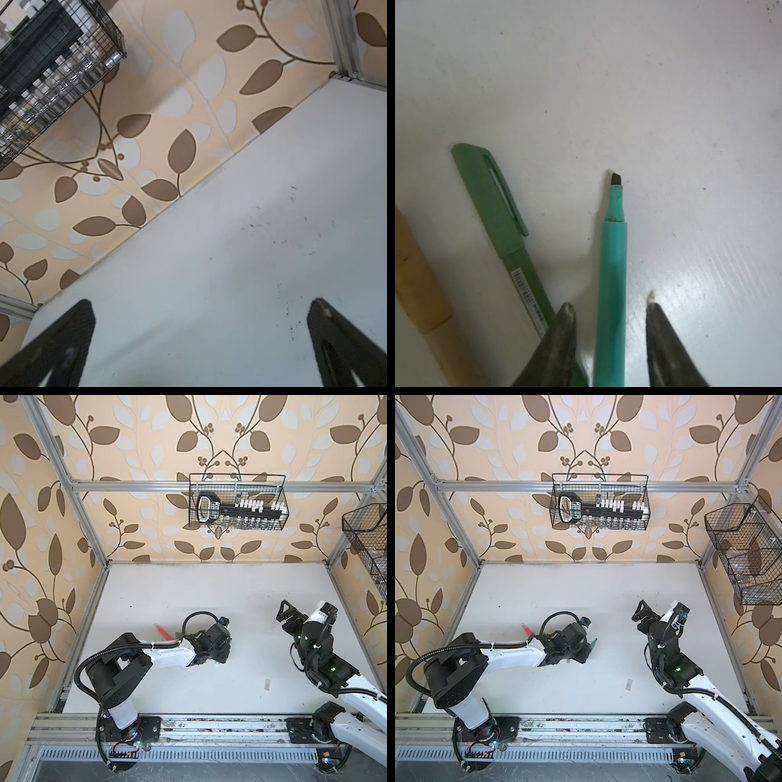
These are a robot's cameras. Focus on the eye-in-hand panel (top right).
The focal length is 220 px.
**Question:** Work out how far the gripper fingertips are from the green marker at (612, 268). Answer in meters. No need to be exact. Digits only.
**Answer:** 0.02

